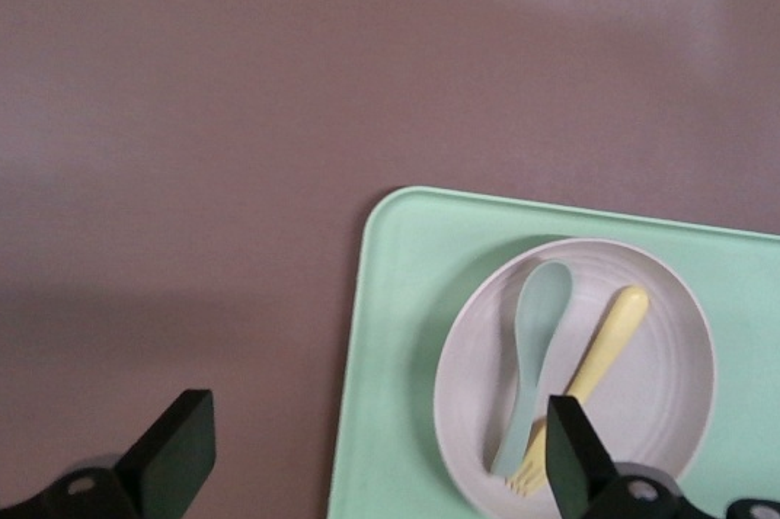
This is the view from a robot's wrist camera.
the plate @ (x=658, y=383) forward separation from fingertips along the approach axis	200 mm
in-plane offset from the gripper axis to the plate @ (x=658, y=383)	Right 169 mm, down 68 mm
